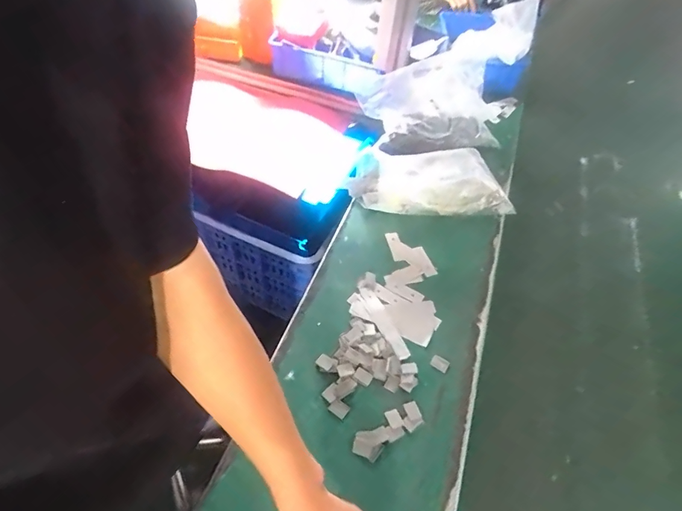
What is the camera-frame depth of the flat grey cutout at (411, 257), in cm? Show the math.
Opposite edges: (387, 242), (436, 269)
Real span across the view ≈ 9.7 cm
Span in pixels = sqrt((436 - 387)^2 + (269 - 242)^2) = 56 px
Focal length ≈ 420 px
Depth = focal length * real span / span in pixels = 420 * 9.7 / 56 = 72.7 cm
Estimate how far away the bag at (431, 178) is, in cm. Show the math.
Opposite edges: (346, 185), (501, 186)
Real span across the view ≈ 29.4 cm
Span in pixels = sqrt((501 - 346)^2 + (186 - 185)^2) = 155 px
Depth = focal length * real span / span in pixels = 420 * 29.4 / 155 = 79.7 cm
